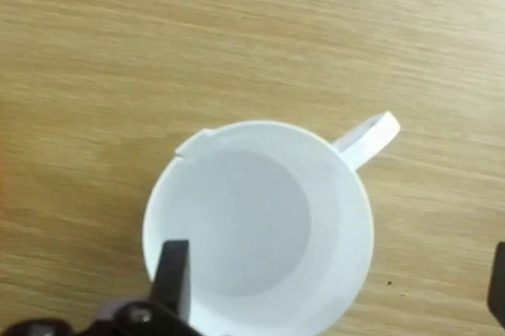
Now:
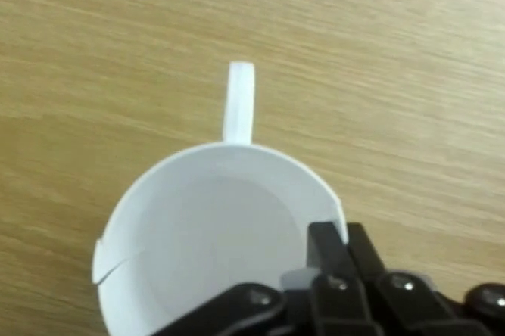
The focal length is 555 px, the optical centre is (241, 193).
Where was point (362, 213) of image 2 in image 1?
[480, 206]
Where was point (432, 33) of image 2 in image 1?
out of view
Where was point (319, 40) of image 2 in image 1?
[430, 40]
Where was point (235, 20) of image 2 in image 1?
[347, 25]
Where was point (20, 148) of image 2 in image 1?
[147, 169]
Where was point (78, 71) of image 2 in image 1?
[197, 87]
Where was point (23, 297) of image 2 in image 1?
hidden
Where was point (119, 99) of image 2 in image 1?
[240, 112]
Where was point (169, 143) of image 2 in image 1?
hidden
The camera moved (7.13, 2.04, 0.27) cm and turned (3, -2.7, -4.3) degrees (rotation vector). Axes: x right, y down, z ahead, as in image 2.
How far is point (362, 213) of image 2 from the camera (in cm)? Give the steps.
Match in image 1: (480, 206)
Lens distortion: small
Without the rotation = (480, 206) rotated by (-3, 2.7, 4.3) degrees = (510, 255)
Shift in x = 510 - 362 = 148 px
Pixels from centre = 510 - 241 = 269 px
Depth = (focal length * move right - pixels from centre * move ahead) / shift = (555 * 7.13 - 269 * 0.27) / 148 = (3957.15 - 72.63) / 148 = 3884.52 / 148 = 26.2 cm
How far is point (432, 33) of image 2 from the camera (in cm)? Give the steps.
Match in image 1: out of view, so can't triangulate
Estimated depth: about 26.6 cm
